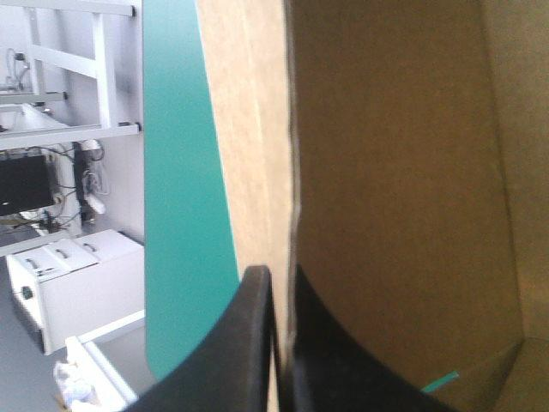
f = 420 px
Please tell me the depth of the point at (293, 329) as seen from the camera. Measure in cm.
8.4 cm.

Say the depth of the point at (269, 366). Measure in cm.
9.9 cm.

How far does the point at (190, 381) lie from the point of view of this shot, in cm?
6.7 cm.

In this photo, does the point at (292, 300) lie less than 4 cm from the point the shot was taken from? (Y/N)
N.

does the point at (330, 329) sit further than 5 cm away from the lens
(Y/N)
Y.

